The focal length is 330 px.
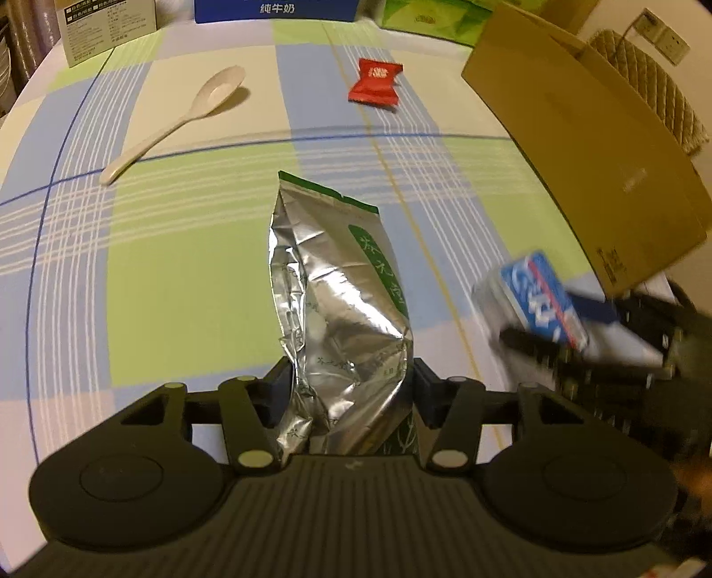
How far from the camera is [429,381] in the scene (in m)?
0.111

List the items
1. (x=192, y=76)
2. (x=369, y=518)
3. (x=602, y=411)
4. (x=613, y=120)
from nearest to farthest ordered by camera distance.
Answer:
(x=369, y=518) → (x=602, y=411) → (x=613, y=120) → (x=192, y=76)

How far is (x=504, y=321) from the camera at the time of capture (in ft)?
0.646

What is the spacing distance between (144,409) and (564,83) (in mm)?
382

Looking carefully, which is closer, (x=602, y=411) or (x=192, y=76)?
(x=602, y=411)

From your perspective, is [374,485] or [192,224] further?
[192,224]

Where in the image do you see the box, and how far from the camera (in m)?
(534, 298), 0.187 m

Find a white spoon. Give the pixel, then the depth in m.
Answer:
(214, 93), 0.233 m

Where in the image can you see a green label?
(380, 264)

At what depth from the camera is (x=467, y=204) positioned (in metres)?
0.261

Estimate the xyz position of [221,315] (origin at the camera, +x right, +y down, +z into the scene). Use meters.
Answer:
(-0.075, 0.018, 0.179)

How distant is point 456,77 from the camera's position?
358 millimetres

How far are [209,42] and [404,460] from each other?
1.433 ft

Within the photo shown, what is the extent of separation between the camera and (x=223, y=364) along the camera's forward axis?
0.168 metres

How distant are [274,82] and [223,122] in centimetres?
7.8

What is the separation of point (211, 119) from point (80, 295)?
176 mm

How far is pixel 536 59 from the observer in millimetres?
247

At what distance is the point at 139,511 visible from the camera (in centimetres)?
3.8

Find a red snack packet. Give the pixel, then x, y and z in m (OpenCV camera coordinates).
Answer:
(374, 80), at (0.020, -0.196, 0.276)

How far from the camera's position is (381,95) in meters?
0.277

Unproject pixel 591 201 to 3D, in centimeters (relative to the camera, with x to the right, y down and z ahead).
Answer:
(22.8, -7.9, 25.0)
